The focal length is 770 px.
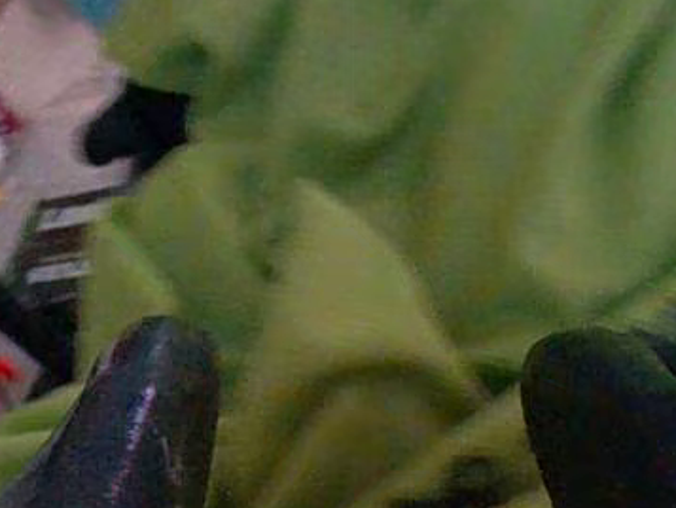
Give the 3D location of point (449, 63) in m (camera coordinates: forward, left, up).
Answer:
(0.209, -0.029, 0.050)

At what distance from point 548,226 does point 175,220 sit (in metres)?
0.087

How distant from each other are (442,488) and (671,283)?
65 millimetres

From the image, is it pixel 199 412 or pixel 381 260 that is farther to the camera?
pixel 381 260

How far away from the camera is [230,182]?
19.8cm

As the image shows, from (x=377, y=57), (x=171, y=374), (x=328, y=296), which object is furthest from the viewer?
(x=377, y=57)

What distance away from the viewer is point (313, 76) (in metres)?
0.219

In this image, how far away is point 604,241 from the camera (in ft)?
0.516

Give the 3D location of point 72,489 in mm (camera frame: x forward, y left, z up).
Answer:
(63, 22, -20)

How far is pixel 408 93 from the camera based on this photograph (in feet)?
0.699

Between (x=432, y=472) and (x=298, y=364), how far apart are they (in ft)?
0.089

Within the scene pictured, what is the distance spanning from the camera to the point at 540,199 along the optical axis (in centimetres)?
16.1

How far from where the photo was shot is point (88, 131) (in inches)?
10.54

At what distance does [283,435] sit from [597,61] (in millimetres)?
117

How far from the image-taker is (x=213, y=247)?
0.591ft

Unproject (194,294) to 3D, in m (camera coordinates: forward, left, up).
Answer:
(0.177, 0.033, -0.010)

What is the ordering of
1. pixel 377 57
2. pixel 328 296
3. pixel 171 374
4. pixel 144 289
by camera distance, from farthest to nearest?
pixel 377 57
pixel 144 289
pixel 328 296
pixel 171 374

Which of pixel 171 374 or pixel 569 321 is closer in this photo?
pixel 171 374

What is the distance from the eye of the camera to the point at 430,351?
5.04 inches

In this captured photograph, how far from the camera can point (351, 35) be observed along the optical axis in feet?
0.730

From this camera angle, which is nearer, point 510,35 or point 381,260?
point 381,260

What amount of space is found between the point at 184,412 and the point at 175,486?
1.0 centimetres

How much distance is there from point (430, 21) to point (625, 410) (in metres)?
0.164
